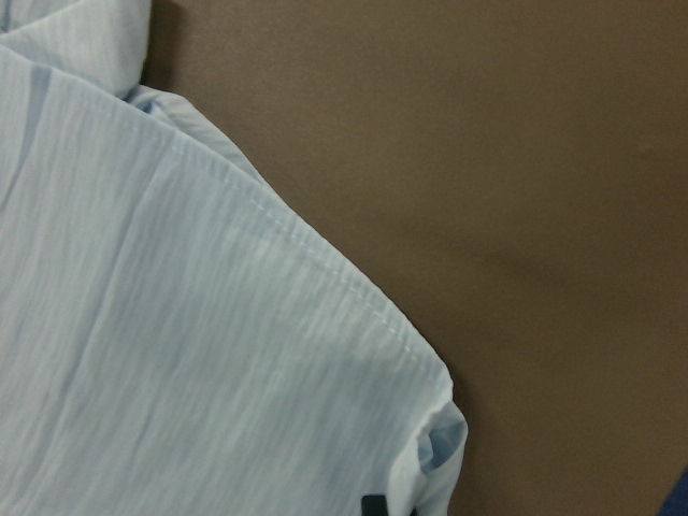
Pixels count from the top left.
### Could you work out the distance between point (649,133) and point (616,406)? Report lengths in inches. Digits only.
3.3

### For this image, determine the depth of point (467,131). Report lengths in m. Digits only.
0.160

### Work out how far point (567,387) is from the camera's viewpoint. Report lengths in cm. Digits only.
15.2

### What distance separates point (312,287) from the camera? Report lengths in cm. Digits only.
16.6

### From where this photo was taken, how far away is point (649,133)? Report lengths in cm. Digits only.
14.9

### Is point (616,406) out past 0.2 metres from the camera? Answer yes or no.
No.

